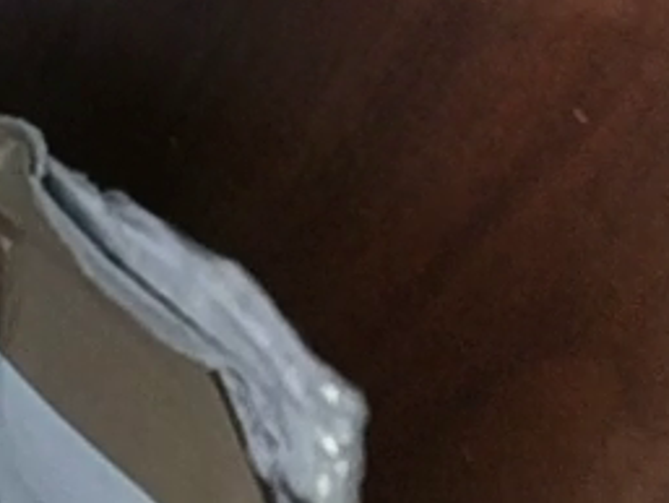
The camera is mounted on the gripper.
Query: Estimate the camera's range to the point at column 498, row 446.
[A] 30.7 centimetres
[B] 15.8 centimetres
Result: [B]
Query: Which one is more in the foreground, the point at column 227, row 243 or the point at column 641, row 347?
[A] the point at column 227, row 243
[B] the point at column 641, row 347
Result: [B]
Query: distance camera the point at column 508, row 457
[A] 15.7 centimetres
[B] 7.4 centimetres
[C] 1.6 centimetres
[D] 3.5 centimetres
Result: [A]
Query: how far away is the point at column 274, row 235 from the camera in this shot
[A] 25.5 centimetres
[B] 17.6 centimetres
Result: [B]
Query: how far between the point at column 274, row 235 and the point at column 498, row 446
[A] 6.0 centimetres
[B] 2.9 centimetres
Result: [A]
Query: Estimate the distance from the camera to the point at column 547, row 376.
[A] 15.4 centimetres
[B] 29.3 centimetres
[C] 4.3 centimetres
[D] 8.1 centimetres
Result: [A]
Query: please estimate depth for the point at column 589, row 43
[A] 9.6 centimetres
[B] 14.7 centimetres
[C] 34.4 centimetres
[D] 22.5 centimetres
Result: [B]
Query: Find the real distance, not the image one, between the point at column 641, row 347 and the point at column 589, row 43.
[A] 3.1 centimetres
[B] 5.4 centimetres
Result: [B]
